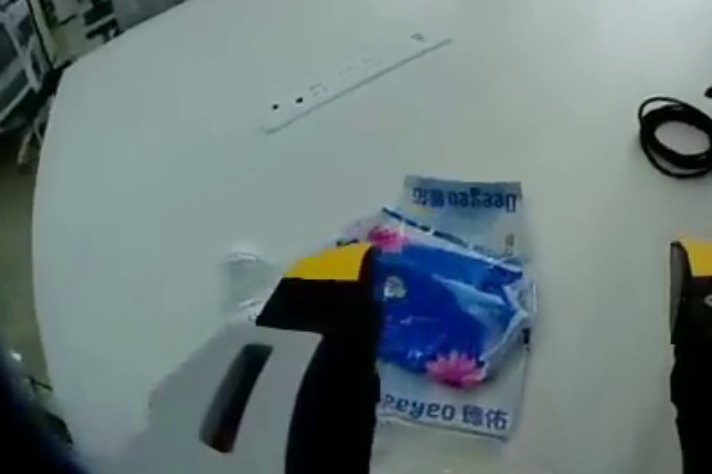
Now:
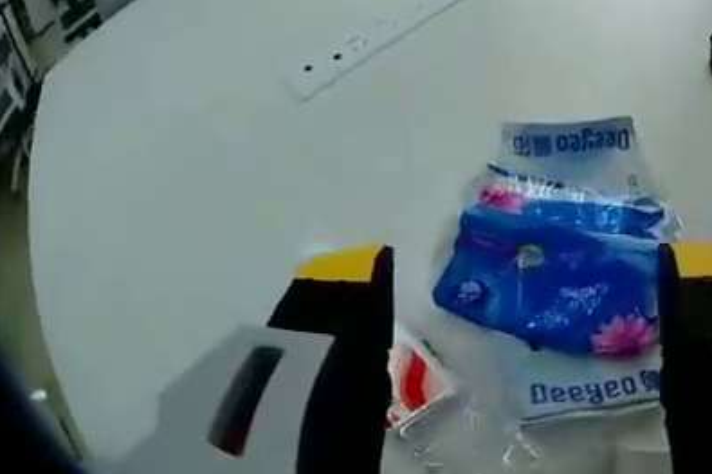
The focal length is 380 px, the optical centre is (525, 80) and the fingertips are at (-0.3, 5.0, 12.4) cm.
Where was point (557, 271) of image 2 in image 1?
[416, 305]
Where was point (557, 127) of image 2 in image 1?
[451, 183]
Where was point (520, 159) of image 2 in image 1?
[416, 207]
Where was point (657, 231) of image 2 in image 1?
[507, 288]
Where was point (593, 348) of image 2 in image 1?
[426, 374]
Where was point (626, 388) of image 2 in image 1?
[445, 414]
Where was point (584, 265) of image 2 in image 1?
[437, 305]
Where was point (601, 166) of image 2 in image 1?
[488, 224]
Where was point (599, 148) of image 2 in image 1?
[487, 207]
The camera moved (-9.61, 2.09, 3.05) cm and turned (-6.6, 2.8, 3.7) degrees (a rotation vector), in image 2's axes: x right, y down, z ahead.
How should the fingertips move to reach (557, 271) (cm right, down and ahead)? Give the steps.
In image 1: (416, 305)
Lens distortion: too large to triangulate
Depth by eye ≈ 19.4 cm
Right of the camera ≈ 1.8 cm
Down from the camera ≈ 10.7 cm
Offset = (right, down, depth) - fingertips = (1.8, 10.7, 19.4) - (-0.3, 5.0, 12.4) = (2.1, 5.7, 7.0) cm
Between the fingers? no
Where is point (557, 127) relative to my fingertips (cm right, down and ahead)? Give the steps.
In image 1: (451, 183)
Lens distortion: small
Corrected for the turn = (451, 183) rotated by (6.6, -2.8, -3.7) degrees = (439, 143)
Disparity in x = 439 - 557 = -118 px
Pixels from centre = 439 - 525 = -86 px
Depth = (focal length · move right - pixels from centre · move ahead) / disparity = (380 · (-9.61) - (-86) · 3.05) / (-118) = (-3651.8 - (-262.3)) / (-118) = -3389.5 / (-118) = 28.7 cm
Right of the camera = (x - centre x) · depth / focal length = (557 - 525) · 28.7 / 380 = 2.4 cm
Down from the camera = (y - centre y) · depth / focal length = (127 - 80) · 28.7 / 380 = 3.5 cm
Offset = (right, down, depth) - fingertips = (2.4, 3.5, 28.7) - (-0.3, 5.0, 12.4) = (2.7, -1.5, 16.3) cm
Between the fingers? no
